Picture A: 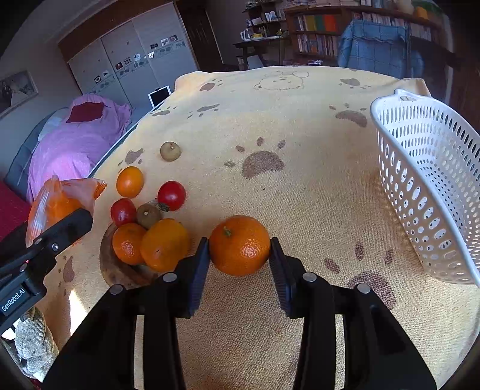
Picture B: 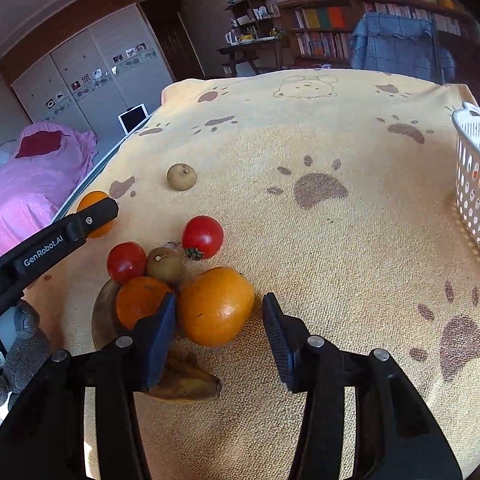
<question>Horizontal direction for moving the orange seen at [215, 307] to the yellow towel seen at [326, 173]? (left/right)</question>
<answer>right</answer>
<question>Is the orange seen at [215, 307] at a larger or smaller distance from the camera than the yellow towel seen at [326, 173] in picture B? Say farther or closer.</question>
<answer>closer</answer>
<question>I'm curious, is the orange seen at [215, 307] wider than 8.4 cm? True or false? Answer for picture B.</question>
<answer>false</answer>
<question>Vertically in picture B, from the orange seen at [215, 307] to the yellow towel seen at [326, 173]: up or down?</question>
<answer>up</answer>
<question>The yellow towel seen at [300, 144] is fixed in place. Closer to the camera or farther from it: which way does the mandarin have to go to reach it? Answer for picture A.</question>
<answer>farther</answer>
